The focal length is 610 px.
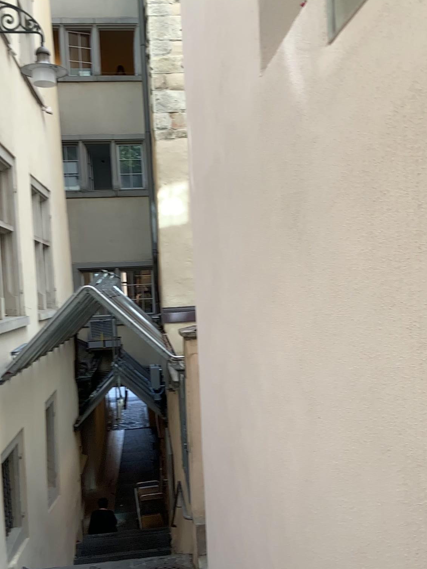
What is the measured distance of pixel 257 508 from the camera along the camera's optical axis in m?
2.25

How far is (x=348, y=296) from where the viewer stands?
1188 mm

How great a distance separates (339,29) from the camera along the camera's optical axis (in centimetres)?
117

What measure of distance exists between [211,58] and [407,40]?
2.11 m

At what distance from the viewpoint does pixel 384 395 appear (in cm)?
103

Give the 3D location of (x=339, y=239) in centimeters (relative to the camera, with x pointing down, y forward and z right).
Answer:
(-9, 123, 25)

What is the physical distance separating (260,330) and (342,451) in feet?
2.68

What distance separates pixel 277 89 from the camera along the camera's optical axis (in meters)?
1.66

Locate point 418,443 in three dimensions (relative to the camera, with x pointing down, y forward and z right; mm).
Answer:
(240, 902, 311)

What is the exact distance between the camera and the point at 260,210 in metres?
1.95

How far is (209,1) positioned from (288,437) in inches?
83.0

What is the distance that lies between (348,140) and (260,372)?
1086 mm

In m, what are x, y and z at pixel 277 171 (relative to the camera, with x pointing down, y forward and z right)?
(-0.32, 1.71, 0.18)

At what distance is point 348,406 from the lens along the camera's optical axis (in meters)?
1.22

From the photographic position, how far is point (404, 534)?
37.9 inches

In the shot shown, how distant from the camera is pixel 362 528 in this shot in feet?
3.79

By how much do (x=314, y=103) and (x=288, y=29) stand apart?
19.9 inches
